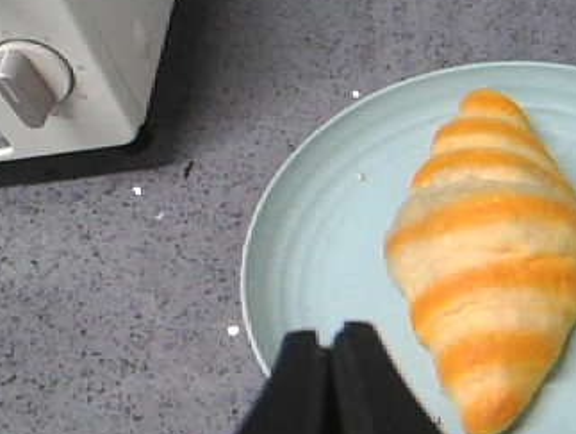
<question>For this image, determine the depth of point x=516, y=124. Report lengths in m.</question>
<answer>around 0.359 metres</answer>
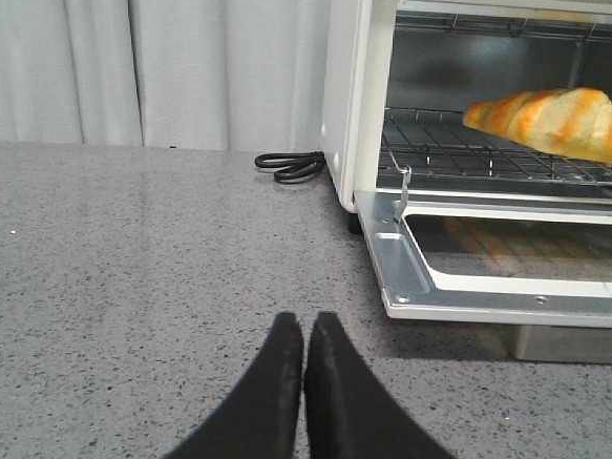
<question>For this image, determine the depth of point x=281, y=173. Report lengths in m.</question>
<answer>around 0.554 metres</answer>
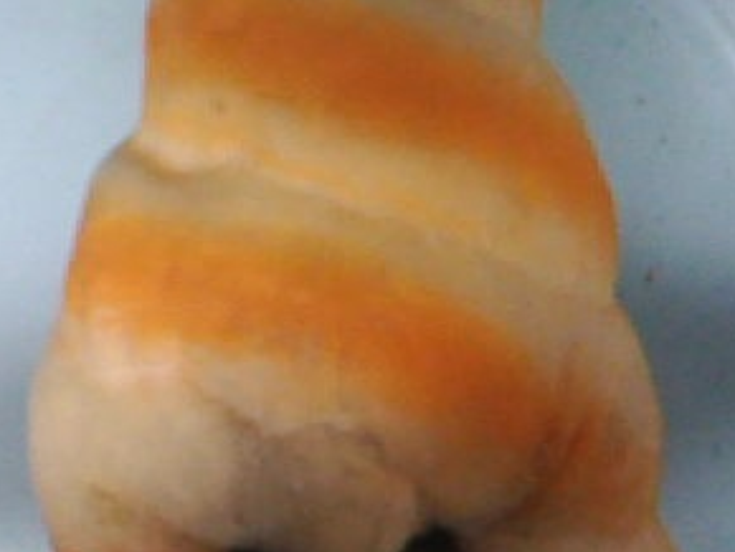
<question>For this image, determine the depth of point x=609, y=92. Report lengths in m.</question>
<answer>around 0.198 metres</answer>
